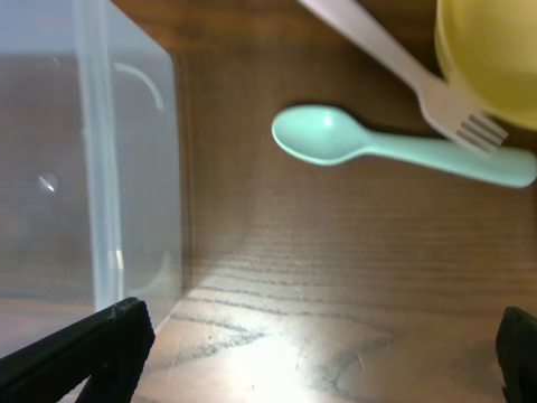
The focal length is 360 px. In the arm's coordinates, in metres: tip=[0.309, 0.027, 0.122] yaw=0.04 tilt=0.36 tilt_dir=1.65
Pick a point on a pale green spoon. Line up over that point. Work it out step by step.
Pale green spoon: pixel (318, 133)
Spot straight below the gripper: (323, 240)
Error right in the picture ≈ -0.002 m
Error up in the picture ≈ 0.065 m
Picture right, in the arm's axes = (cos(yaw), sin(yaw)) = (cos(0.04), sin(0.04)) = (0.999, 0.040)
Picture up, in the arm's axes = (-sin(yaw), cos(yaw)) = (-0.040, 0.999)
Move = error right × picture right + error up × picture up = -0.002 × (0.999, 0.040) + 0.065 × (-0.040, 0.999) = (-0.005, 0.065) m
New position = tip + move = (0.309, 0.027) + (-0.005, 0.065) = (0.304, 0.092) m
Distance to move = √((-0.005)² + 0.065²) = 0.065 m
Lined up to begin with (within 0.02 m)? 0.065 ≥ 0.02, so no
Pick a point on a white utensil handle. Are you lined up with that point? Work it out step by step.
White utensil handle: pixel (385, 46)
Spot straight below the gripper: (323, 240)
Error right in the picture ≈ 0.037 m
Error up in the picture ≈ 0.118 m
Picture right, in the arm's axes = (cos(yaw), sin(yaw)) = (cos(0.04), sin(0.04)) = (0.999, 0.040)
Picture up, in the arm's axes = (-sin(yaw), cos(yaw)) = (-0.040, 0.999)
Move = error right × picture right + error up × picture up = 0.037 × (0.999, 0.040) + 0.118 × (-0.040, 0.999) = (0.032, 0.119) m
New position = tip + move = (0.309, 0.027) + (0.032, 0.119) = (0.341, 0.146) m
Distance to move = √(0.032² + 0.119²) = 0.123 m
Lined up (within 0.02 m)? 0.123 ≥ 0.02, so no
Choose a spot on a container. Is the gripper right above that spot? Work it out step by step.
Container: pixel (72, 184)
Spot straight below the gripper: (323, 240)
Error right in the picture ≈ -0.161 m
Error up in the picture ≈ 0.035 m
Picture right, in the arm's axes = (cos(yaw), sin(yaw)) = (cos(0.04), sin(0.04)) = (0.999, 0.040)
Picture up, in the arm's axes = (-sin(yaw), cos(yaw)) = (-0.040, 0.999)
Move = error right × picture right + error up × picture up = -0.161 × (0.999, 0.040) + 0.035 × (-0.040, 0.999) = (-0.162, 0.029) m
New position = tip + move = (0.309, 0.027) + (-0.162, 0.029) = (0.147, 0.056) m
Distance to move = √((-0.162)² + 0.029²) = 0.165 m
Lined up (within 0.02 m)? 0.165 ≥ 0.02, so no
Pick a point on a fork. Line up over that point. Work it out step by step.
Fork: pixel (458, 119)
Spot straight below the gripper: (323, 240)
Error right in the picture ≈ 0.080 m
Error up in the picture ≈ 0.075 m
Picture right, in the arm's axes = (cos(yaw), sin(yaw)) = (cos(0.04), sin(0.04)) = (0.999, 0.040)
Picture up, in the arm's axes = (-sin(yaw), cos(yaw)) = (-0.040, 0.999)
Move = error right × picture right + error up × picture up = 0.080 × (0.999, 0.040) + 0.075 × (-0.040, 0.999) = (0.077, 0.078) m
New position = tip + move = (0.309, 0.027) + (0.077, 0.078) = (0.386, 0.105) m
Distance to move = √(0.077² + 0.078²) = 0.110 m
Lined up to begin with (within 0.02 m)? 0.110 ≥ 0.02, so no
